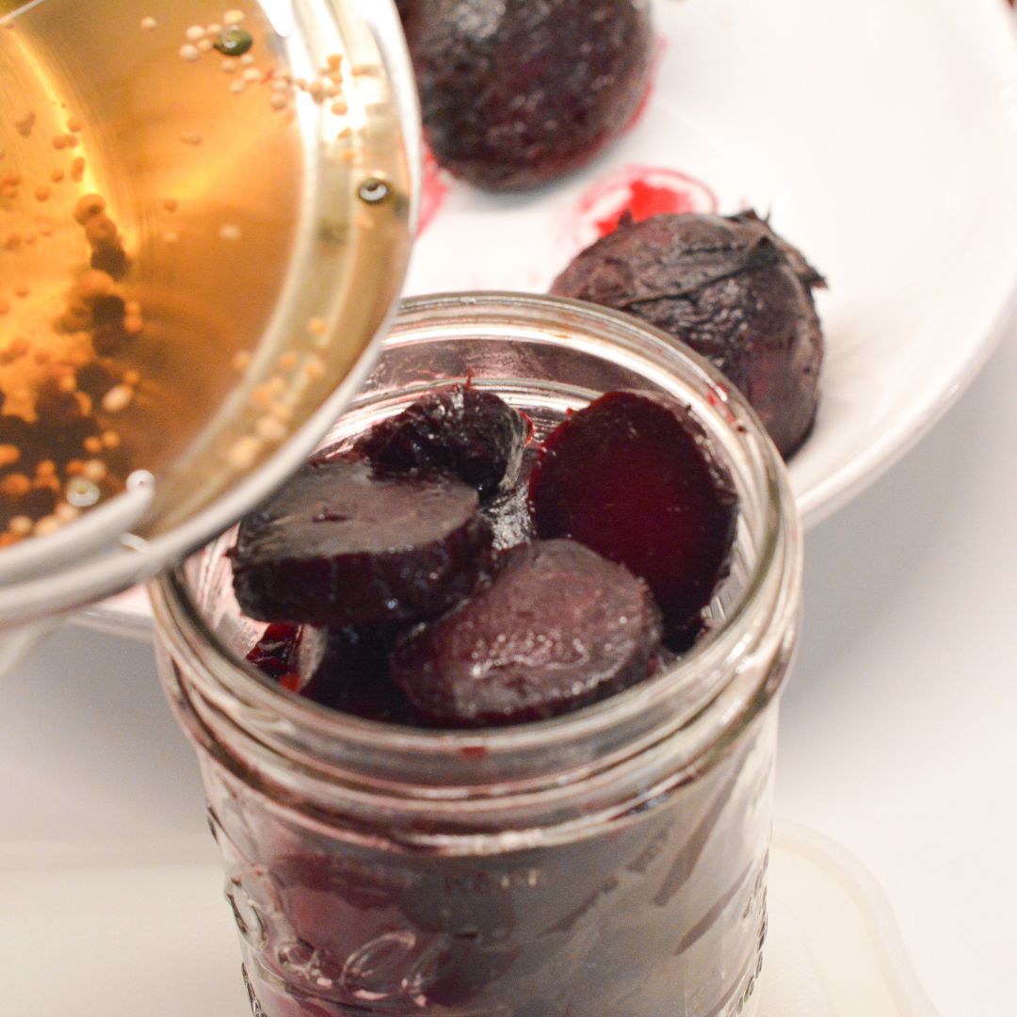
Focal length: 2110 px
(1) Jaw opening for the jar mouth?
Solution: 72 mm.
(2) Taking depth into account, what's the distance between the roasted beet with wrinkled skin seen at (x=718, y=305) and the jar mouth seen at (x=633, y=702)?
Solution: 173 mm.
